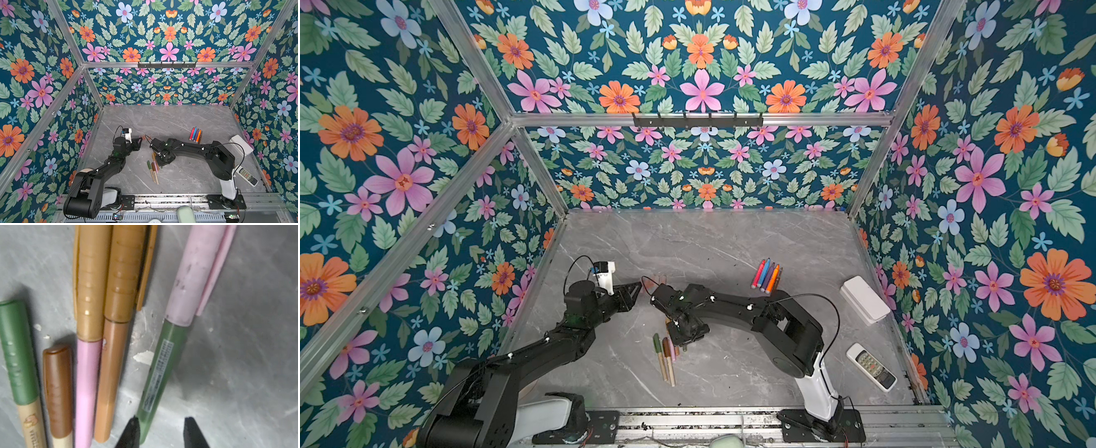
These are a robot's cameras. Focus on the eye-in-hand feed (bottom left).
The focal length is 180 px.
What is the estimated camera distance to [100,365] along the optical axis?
3.95 inches

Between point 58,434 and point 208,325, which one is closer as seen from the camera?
point 208,325

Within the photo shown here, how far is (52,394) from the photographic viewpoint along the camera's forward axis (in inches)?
4.22

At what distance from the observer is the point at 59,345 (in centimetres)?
10.1

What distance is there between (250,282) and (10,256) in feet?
0.384

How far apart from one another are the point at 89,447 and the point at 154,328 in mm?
88

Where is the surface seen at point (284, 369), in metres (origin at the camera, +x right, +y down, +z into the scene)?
(0.072, 0.016, 0.093)

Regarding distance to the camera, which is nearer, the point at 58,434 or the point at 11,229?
the point at 11,229

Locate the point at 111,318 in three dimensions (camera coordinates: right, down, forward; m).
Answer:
(-0.017, -0.008, 0.084)

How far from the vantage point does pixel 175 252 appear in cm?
8.0

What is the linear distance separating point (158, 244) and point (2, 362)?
0.116 meters

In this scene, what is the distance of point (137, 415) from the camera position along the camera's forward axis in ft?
0.355

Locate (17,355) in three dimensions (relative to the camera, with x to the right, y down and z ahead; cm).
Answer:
(-6.8, 0.9, 10.1)

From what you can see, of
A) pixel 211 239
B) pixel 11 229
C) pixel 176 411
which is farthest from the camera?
pixel 176 411

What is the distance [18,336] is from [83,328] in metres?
0.037

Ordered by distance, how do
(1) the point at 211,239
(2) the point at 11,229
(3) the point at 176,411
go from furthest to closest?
1. (3) the point at 176,411
2. (2) the point at 11,229
3. (1) the point at 211,239

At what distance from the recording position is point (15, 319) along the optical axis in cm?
9.4

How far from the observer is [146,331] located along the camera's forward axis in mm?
97

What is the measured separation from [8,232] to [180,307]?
89 millimetres

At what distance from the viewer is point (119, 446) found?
0.249ft

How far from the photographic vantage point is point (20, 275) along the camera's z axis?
96 mm

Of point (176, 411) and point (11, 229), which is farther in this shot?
point (176, 411)
